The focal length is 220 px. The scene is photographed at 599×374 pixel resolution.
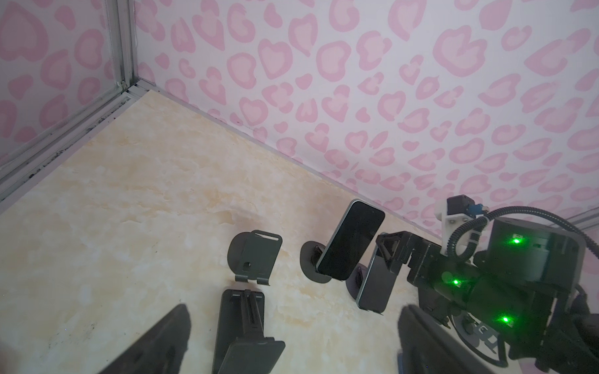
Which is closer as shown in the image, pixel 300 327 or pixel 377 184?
pixel 300 327

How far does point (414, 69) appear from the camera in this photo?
450 millimetres

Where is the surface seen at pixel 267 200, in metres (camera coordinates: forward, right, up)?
(0.496, -0.073, -0.028)

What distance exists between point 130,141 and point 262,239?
31.7 centimetres

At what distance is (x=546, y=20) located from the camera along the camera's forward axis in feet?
1.246

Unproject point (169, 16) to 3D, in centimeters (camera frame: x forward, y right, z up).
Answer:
(44.1, -26.0, 31.8)

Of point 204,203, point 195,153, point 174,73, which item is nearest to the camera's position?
point 204,203

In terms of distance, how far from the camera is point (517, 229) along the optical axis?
238mm

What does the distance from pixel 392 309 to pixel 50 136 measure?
75.0 cm

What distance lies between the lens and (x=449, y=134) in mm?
531

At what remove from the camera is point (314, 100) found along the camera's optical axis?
0.519m

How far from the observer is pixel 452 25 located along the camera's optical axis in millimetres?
399

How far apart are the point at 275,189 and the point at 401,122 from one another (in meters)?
0.329

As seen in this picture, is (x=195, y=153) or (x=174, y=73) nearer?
(x=195, y=153)

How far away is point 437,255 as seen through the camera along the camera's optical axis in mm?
332

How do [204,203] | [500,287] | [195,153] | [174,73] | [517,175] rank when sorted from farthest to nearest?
[517,175], [174,73], [195,153], [204,203], [500,287]

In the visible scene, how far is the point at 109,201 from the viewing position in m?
0.347

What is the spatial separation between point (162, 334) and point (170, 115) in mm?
525

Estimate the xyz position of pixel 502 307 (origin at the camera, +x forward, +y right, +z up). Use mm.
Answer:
(248, 224, -125)

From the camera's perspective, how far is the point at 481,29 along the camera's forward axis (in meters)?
0.398

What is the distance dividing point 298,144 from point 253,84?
0.179 m

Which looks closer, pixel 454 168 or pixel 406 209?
pixel 454 168

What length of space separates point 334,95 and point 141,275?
0.480 metres
